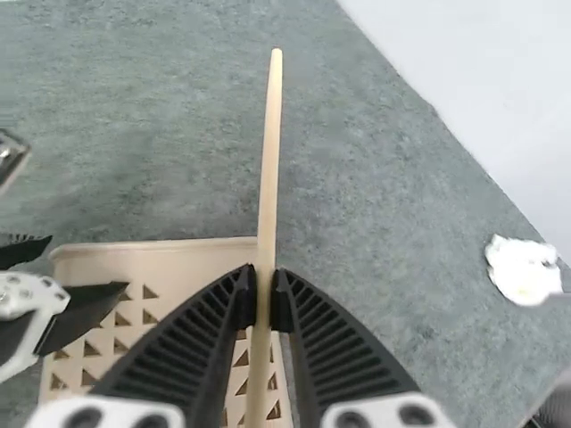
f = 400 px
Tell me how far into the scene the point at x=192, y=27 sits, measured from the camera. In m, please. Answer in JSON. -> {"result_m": 0.464}
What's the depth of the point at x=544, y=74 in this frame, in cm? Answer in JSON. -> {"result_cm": 39.9}
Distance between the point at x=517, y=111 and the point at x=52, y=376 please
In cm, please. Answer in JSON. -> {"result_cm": 47.4}
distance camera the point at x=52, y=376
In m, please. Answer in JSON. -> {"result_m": 0.234}
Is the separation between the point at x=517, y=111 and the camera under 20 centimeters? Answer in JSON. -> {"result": false}
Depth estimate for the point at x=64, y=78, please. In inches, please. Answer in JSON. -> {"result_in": 15.4}
